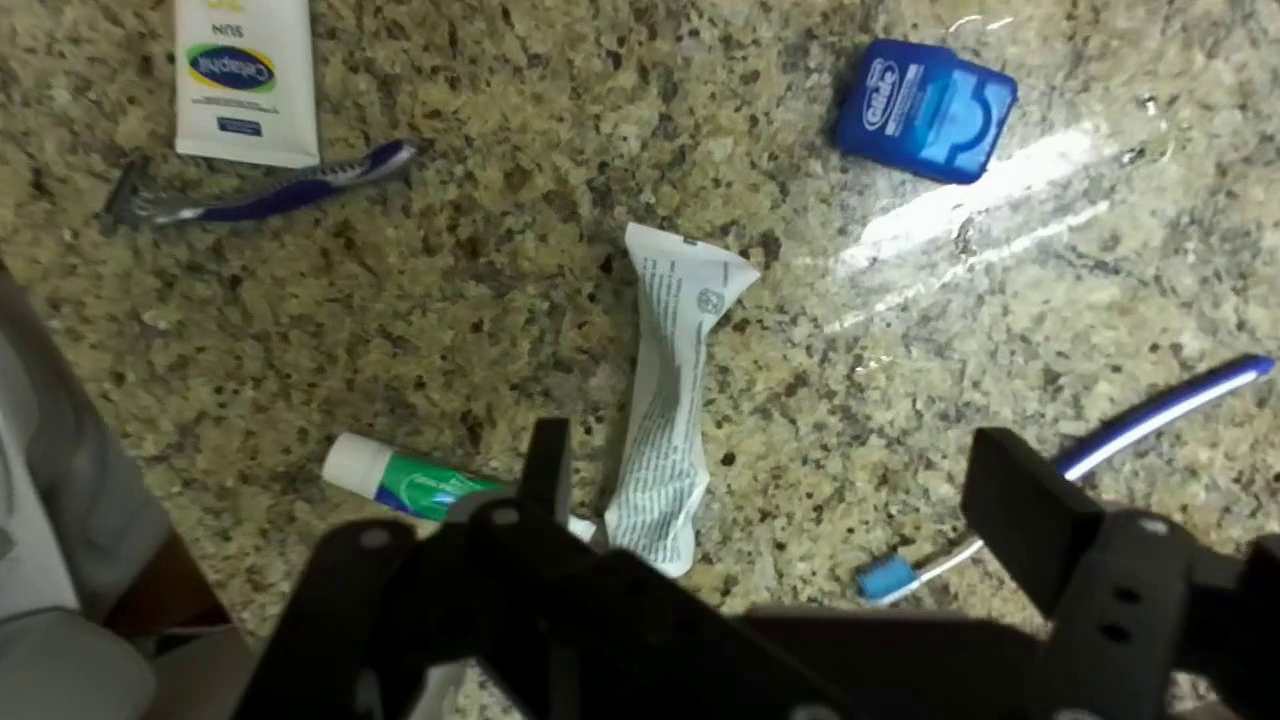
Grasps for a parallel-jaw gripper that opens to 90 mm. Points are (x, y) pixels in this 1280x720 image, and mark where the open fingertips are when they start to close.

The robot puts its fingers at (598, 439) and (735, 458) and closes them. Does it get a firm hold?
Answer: Yes

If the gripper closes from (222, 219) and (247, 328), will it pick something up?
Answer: No

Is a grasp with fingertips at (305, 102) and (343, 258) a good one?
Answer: Yes

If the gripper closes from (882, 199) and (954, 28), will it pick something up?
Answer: Yes

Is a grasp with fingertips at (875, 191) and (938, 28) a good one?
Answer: Yes

